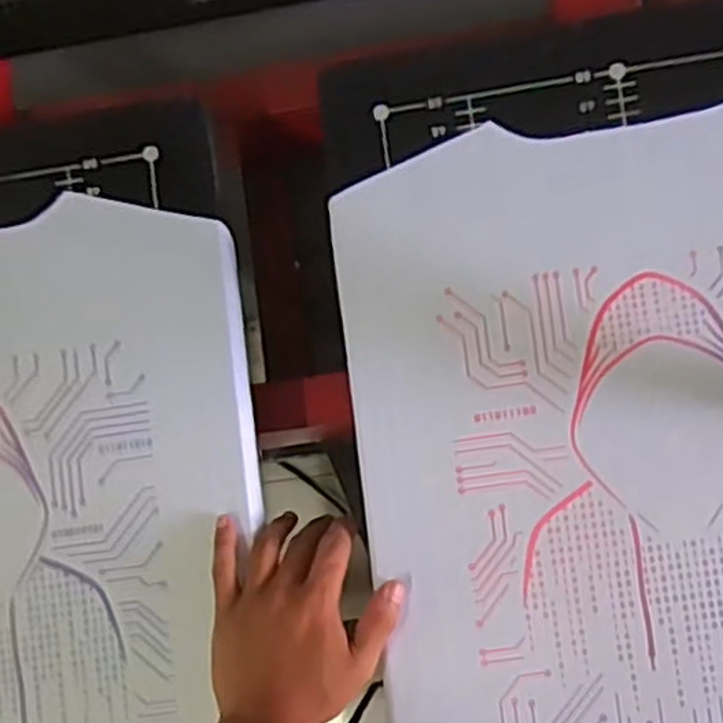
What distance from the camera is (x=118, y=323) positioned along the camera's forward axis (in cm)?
60.3

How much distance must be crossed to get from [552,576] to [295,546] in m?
0.17

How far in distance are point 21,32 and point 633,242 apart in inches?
17.55

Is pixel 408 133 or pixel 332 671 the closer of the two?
pixel 332 671

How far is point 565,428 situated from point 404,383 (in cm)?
11.1

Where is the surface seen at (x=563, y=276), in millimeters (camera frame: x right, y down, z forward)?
(136, -53, 546)

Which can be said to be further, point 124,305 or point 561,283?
point 124,305

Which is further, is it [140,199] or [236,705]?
[140,199]

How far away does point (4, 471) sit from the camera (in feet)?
1.94

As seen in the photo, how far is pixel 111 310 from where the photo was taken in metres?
0.61

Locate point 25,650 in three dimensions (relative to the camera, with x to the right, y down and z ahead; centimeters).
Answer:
(-22.6, 20.0, 55.8)

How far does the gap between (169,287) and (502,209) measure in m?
0.23

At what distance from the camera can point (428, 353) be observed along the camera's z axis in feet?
1.80

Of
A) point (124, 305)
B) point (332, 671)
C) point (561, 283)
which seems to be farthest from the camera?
point (124, 305)

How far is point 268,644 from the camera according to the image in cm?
49.1

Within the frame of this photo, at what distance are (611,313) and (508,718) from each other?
271mm

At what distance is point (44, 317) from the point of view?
620 millimetres

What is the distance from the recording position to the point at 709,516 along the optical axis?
0.48m

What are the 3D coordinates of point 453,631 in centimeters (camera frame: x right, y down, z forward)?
(5.9, 17.4, 49.5)

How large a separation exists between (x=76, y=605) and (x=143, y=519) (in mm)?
75

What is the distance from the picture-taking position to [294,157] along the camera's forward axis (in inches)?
27.43

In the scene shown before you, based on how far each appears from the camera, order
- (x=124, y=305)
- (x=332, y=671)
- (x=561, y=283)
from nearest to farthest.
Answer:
(x=332, y=671), (x=561, y=283), (x=124, y=305)

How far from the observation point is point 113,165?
0.64 meters
